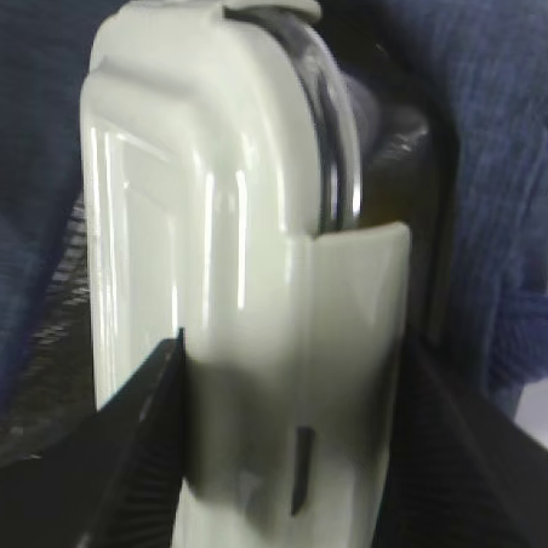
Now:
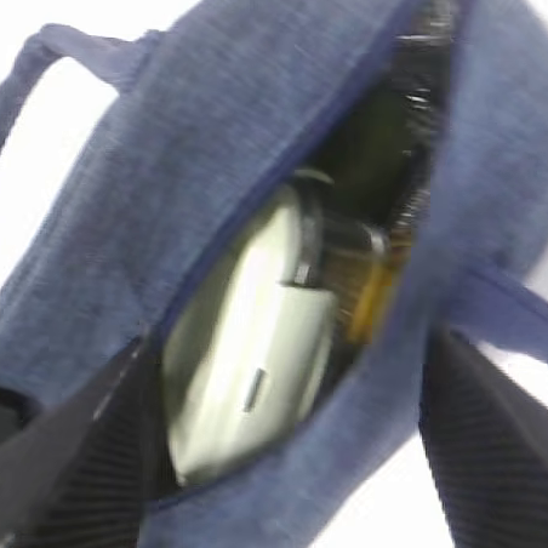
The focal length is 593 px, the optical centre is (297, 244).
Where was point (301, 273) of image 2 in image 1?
moved
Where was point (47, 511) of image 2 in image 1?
on the gripper
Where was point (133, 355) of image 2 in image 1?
on the gripper
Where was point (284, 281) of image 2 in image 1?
moved
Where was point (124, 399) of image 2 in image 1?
on the gripper
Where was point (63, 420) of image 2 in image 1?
on the gripper
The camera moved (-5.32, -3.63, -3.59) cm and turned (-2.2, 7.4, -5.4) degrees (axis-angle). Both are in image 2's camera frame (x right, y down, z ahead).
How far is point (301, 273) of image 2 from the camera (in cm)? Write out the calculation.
Match in image 1: it moved, so can't triangulate
Estimated depth ≈ 20.4 cm
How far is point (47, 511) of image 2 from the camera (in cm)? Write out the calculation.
Match in image 1: it moves with the camera, so can't triangulate
Estimated depth ≈ 6.6 cm
